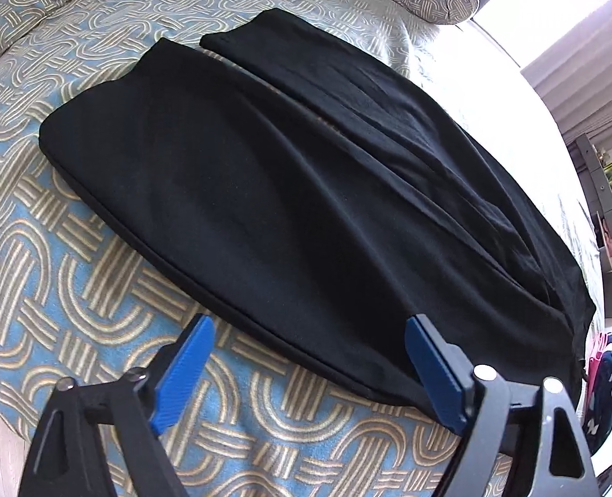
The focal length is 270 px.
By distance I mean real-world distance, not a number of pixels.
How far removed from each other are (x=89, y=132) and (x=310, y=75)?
0.200 m

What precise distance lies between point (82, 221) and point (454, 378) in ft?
0.635

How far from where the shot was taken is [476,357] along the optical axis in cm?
18.8

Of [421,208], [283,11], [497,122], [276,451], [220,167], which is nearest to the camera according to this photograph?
[276,451]

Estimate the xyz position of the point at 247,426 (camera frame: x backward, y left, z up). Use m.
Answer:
(-0.123, 0.032, -0.096)

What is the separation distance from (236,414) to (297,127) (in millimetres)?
192

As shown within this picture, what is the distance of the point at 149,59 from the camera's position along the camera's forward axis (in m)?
0.160

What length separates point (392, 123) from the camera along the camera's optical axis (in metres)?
0.246

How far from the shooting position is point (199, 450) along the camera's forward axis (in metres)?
0.108

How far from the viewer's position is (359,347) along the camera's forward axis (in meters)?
0.156

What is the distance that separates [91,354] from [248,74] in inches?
8.82

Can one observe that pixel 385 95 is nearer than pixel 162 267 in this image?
No

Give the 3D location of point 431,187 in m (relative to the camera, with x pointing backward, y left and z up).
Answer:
(-0.234, -0.117, 0.056)

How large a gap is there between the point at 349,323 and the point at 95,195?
0.170 m

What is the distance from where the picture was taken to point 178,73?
0.167 m

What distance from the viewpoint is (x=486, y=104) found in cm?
41.0

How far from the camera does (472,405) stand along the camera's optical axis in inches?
2.30

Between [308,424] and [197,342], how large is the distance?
89 mm

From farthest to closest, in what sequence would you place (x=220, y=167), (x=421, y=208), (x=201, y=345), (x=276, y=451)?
1. (x=421, y=208)
2. (x=220, y=167)
3. (x=276, y=451)
4. (x=201, y=345)

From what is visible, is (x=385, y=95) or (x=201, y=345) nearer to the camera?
(x=201, y=345)

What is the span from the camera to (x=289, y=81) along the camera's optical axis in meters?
0.210

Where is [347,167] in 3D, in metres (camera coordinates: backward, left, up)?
(-0.197, -0.031, 0.060)

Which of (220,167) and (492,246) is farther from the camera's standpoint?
(492,246)
